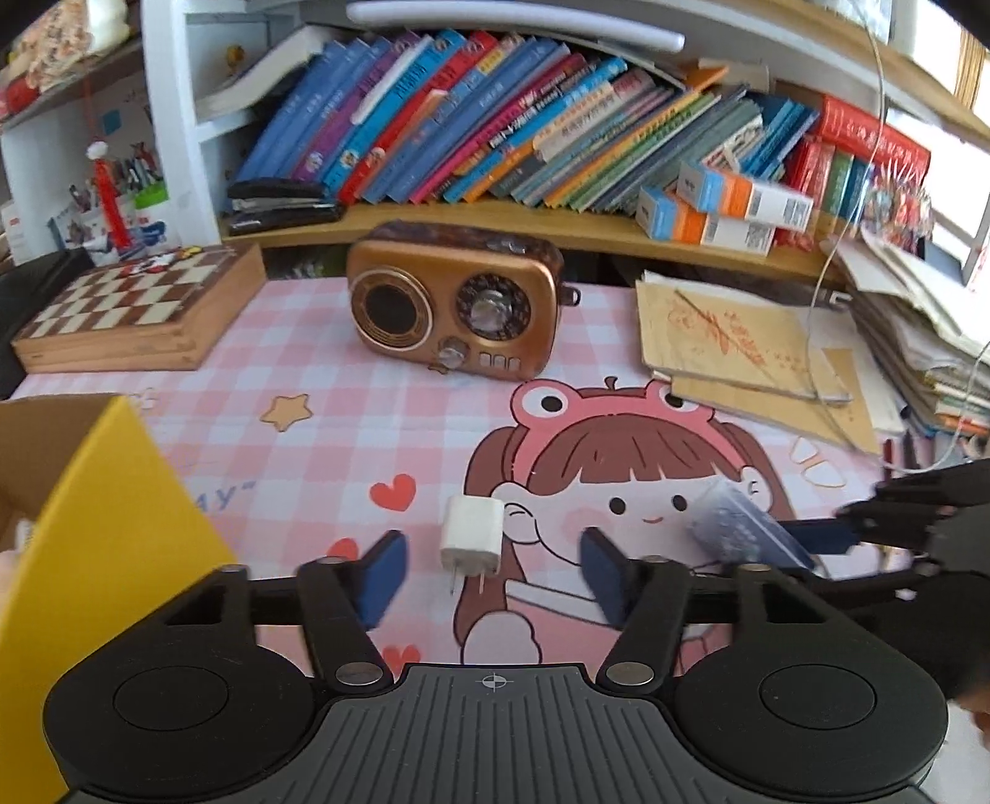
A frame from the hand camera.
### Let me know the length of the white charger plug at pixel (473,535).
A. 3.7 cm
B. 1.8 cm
A

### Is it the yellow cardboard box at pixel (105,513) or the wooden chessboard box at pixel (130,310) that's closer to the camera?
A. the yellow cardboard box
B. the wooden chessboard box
A

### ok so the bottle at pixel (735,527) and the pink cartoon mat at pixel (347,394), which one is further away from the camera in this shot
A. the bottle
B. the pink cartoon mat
B

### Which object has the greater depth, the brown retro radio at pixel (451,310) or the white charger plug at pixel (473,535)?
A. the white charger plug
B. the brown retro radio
B

